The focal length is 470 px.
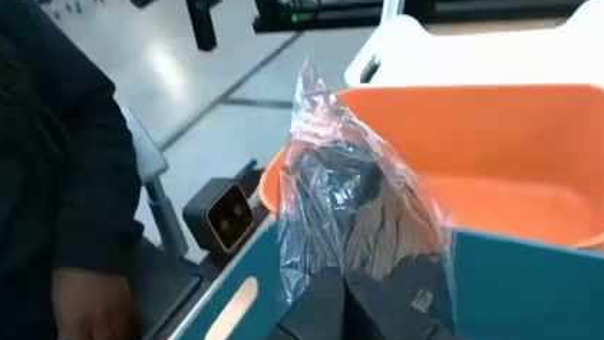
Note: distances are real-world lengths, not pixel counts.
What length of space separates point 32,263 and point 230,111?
216.5 cm

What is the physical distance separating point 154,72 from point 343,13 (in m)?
2.964

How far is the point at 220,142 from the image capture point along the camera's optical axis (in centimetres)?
229.9

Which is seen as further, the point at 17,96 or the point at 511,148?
the point at 17,96

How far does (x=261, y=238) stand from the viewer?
0.848 ft

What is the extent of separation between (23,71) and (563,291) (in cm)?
48.7

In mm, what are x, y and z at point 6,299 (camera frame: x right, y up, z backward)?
(-293, -128, -442)

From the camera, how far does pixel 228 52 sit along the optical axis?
3382 mm

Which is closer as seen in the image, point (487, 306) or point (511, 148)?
point (487, 306)

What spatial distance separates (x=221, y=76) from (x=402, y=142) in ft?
9.109

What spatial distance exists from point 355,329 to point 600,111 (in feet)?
0.916

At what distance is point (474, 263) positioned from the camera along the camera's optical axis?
0.747ft

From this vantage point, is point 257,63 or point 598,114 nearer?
point 598,114

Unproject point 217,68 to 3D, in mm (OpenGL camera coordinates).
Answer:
(-573, 682, -3172)

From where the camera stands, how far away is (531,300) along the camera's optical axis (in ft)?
0.725

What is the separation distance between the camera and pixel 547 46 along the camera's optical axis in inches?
15.89

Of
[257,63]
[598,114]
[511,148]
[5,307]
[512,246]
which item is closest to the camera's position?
[512,246]

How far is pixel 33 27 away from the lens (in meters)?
0.468

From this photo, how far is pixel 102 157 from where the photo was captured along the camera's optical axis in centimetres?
51.2

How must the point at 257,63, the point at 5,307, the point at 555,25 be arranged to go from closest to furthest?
the point at 5,307
the point at 555,25
the point at 257,63

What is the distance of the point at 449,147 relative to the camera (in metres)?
0.363

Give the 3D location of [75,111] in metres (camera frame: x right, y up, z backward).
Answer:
(-0.252, 0.065, -0.513)

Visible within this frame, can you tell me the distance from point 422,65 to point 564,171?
170 millimetres
